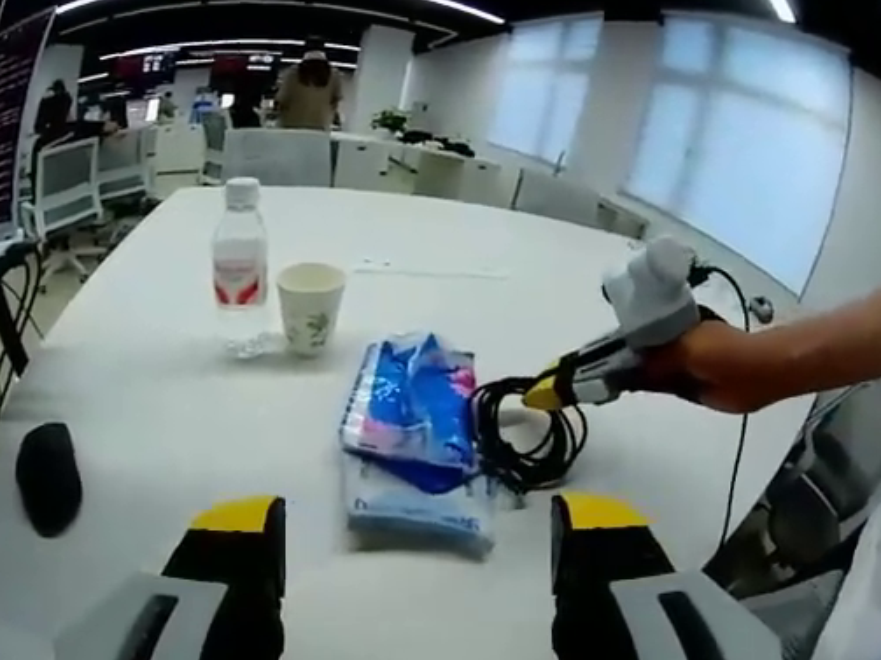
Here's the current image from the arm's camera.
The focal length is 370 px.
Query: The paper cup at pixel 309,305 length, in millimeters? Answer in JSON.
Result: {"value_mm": 95}
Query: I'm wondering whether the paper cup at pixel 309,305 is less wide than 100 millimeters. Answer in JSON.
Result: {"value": true}
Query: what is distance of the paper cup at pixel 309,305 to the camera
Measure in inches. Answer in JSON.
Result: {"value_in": 13.2}
